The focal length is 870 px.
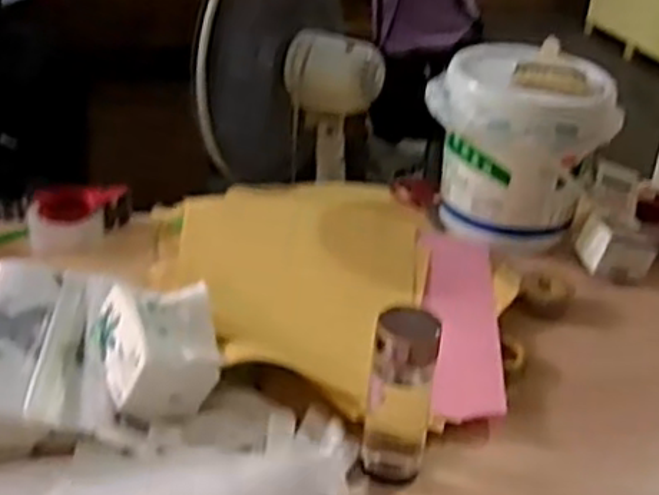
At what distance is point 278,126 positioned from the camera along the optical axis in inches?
57.77

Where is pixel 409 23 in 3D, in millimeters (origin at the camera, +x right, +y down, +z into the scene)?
(216, -609, 2360)

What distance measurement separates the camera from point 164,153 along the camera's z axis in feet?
8.300

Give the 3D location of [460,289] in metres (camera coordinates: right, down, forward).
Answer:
(0.176, 0.057, 1.170)

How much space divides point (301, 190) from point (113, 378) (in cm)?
56.4

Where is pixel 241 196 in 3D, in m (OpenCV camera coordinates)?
(-0.136, -0.079, 1.346)

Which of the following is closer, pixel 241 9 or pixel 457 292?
pixel 457 292

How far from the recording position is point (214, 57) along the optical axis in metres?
1.402

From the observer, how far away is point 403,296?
1154 mm

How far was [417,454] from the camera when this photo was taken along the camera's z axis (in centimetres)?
93.2

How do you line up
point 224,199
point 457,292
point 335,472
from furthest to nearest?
point 224,199, point 457,292, point 335,472

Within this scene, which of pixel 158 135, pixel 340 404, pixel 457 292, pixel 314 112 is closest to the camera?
pixel 340 404

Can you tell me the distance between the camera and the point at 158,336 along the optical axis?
0.922 meters

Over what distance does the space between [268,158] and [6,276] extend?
55.0cm

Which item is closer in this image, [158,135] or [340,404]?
[340,404]

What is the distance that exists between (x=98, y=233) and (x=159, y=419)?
44.2 centimetres

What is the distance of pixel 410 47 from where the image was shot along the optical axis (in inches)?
91.49

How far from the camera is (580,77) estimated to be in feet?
4.126

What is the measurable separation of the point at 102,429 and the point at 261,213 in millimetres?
504

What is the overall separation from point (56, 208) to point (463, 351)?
60.9cm

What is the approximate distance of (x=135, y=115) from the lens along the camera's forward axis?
8.105 feet

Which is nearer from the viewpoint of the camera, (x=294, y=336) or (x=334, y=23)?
(x=294, y=336)

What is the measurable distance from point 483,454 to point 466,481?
47mm
